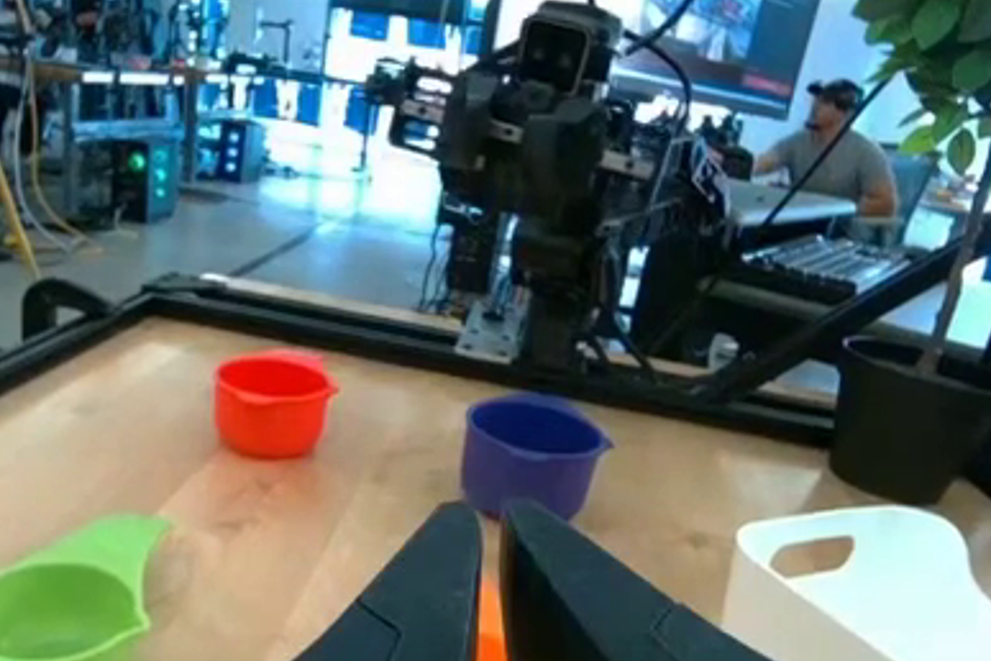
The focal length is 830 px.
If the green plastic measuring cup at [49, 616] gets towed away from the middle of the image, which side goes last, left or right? Right
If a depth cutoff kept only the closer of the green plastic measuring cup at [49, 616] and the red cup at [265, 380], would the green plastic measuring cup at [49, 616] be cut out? No
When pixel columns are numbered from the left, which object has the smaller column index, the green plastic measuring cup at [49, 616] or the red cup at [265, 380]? The green plastic measuring cup
